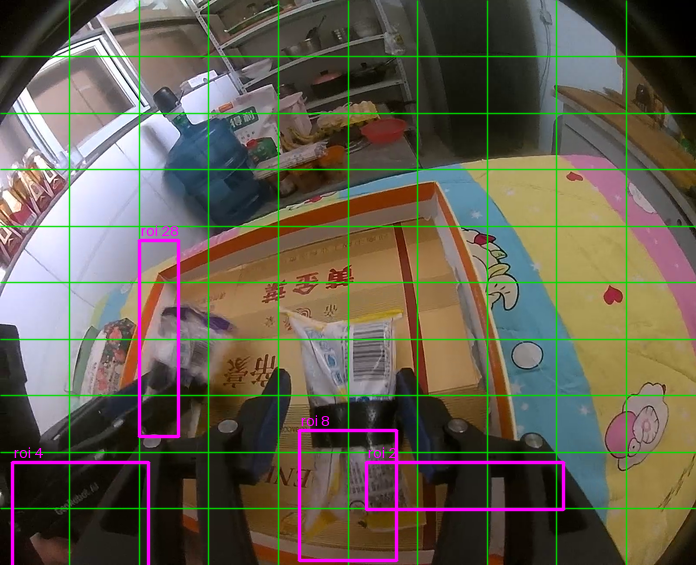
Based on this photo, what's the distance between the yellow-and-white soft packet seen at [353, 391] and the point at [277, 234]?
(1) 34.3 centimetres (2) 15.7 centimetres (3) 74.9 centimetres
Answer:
(2) 15.7 centimetres
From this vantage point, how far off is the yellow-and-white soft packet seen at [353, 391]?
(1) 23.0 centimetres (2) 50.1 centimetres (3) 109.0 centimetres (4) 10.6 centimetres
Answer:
(4) 10.6 centimetres
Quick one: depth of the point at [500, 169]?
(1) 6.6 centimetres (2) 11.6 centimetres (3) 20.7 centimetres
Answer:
(3) 20.7 centimetres
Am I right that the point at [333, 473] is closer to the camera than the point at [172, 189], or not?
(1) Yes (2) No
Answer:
(1) Yes
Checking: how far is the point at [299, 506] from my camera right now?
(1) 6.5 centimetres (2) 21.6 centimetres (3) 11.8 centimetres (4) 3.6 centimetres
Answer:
(3) 11.8 centimetres
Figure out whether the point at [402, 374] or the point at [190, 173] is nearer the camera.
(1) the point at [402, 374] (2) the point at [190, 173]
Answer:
(1) the point at [402, 374]
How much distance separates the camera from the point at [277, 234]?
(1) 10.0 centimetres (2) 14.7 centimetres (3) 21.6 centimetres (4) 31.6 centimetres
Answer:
(3) 21.6 centimetres
